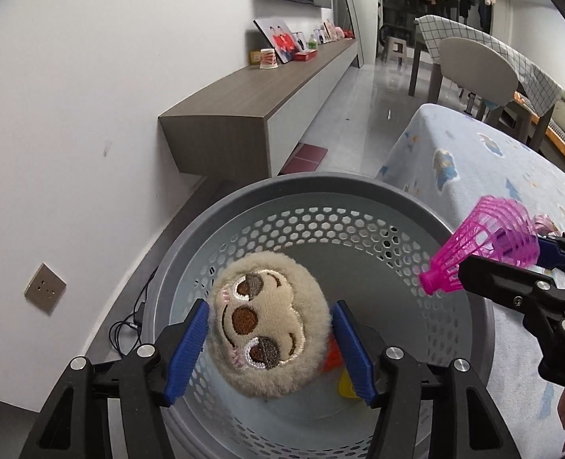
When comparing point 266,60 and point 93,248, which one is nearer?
point 93,248

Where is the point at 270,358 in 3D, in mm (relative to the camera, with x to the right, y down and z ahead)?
(-5, 54, 94)

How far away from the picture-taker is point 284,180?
0.739 ft

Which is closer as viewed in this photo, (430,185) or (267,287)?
(267,287)

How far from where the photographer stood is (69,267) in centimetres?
39.2

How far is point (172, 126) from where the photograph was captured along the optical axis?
1.871 ft

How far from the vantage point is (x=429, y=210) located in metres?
0.19

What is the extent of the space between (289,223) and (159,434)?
22.9cm

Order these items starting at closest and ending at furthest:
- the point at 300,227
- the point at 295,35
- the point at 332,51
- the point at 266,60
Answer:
the point at 300,227 < the point at 266,60 < the point at 295,35 < the point at 332,51

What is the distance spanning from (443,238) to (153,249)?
2.348 feet

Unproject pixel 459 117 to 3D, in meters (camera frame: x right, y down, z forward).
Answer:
(0.412, -0.264, 0.415)

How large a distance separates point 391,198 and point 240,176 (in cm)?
48.7

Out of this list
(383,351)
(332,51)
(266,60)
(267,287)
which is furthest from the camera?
(332,51)

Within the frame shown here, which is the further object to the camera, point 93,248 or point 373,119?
point 373,119

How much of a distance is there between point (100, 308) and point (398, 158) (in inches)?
33.67

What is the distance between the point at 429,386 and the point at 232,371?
0.266 ft

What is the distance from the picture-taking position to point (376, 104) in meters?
1.54

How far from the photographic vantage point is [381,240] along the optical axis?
0.813 ft

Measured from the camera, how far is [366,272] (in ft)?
0.92

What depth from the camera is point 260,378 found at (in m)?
0.09

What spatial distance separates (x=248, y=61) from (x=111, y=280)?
97.6 cm

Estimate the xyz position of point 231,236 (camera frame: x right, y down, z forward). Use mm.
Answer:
(-48, 7, 228)

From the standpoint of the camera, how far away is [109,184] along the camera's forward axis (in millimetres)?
473
